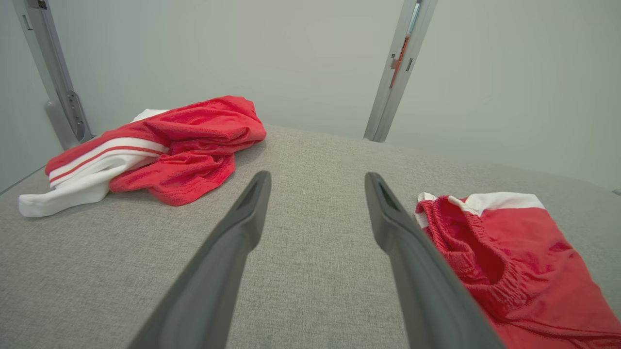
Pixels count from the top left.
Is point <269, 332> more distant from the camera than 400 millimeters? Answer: no
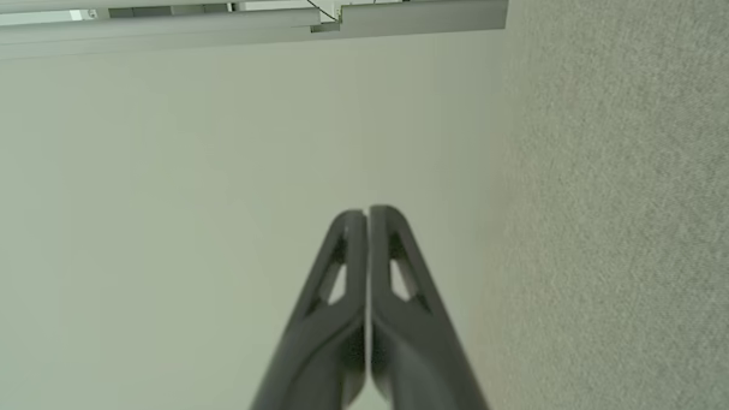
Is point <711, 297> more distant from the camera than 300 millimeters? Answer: no
